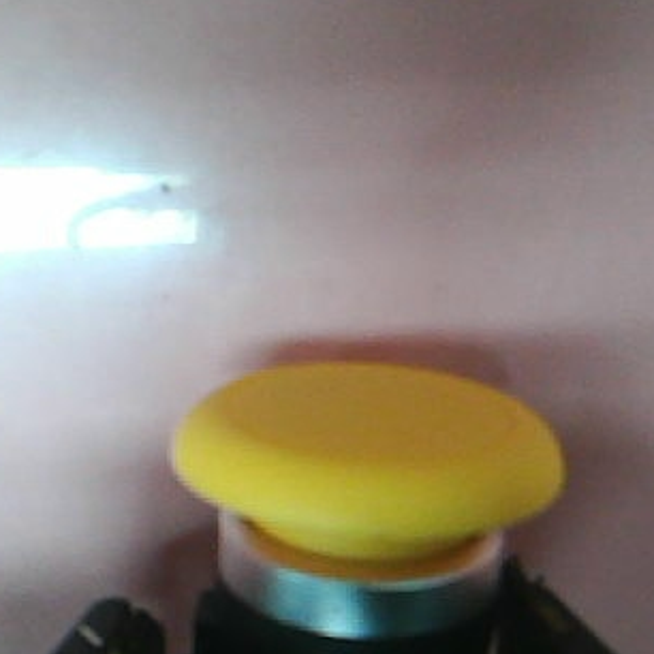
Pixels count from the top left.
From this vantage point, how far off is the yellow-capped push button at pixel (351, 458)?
It's 9.9 centimeters away.

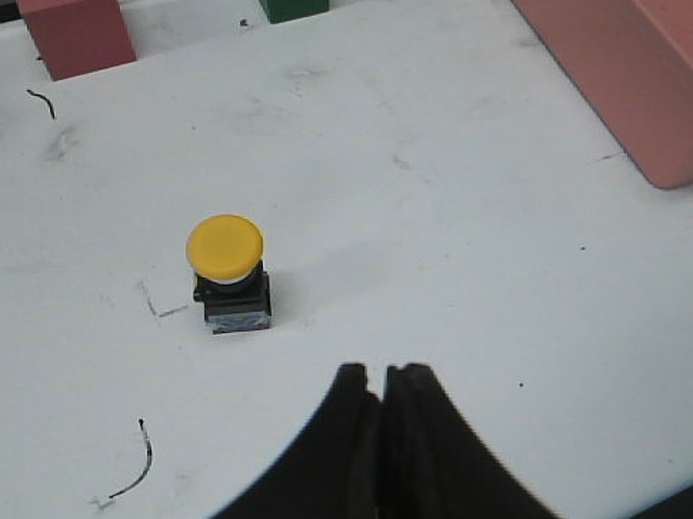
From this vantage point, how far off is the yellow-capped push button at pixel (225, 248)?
It's 34.8 centimeters away.

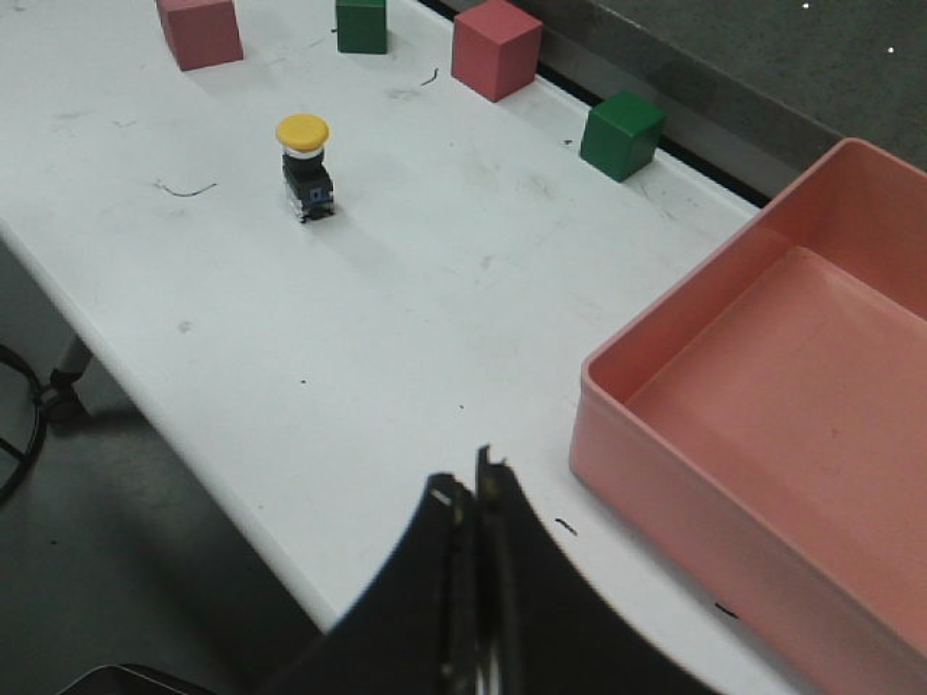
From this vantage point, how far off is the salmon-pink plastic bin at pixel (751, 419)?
It's 47.7 centimeters away.

